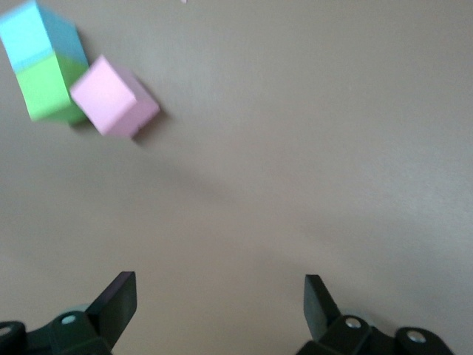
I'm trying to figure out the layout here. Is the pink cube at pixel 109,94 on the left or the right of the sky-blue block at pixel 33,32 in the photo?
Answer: Right
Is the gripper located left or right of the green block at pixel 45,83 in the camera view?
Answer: Right
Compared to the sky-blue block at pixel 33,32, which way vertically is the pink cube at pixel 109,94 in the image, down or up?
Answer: Down
